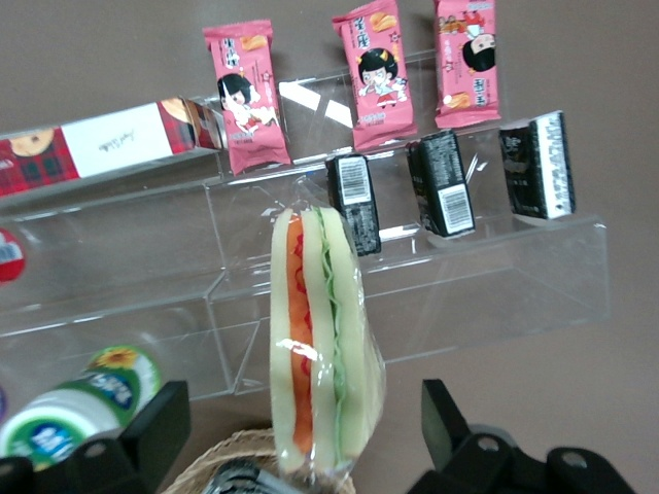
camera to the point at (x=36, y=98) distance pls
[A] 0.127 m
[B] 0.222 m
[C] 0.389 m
C
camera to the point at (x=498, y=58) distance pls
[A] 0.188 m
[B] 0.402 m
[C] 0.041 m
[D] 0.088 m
B
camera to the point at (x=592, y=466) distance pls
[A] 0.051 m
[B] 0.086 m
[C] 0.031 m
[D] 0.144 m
B
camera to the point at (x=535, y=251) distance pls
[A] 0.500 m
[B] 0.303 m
B
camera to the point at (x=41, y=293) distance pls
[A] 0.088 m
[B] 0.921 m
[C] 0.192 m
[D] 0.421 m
D
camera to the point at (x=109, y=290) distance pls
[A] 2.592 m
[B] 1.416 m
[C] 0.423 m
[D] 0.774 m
C
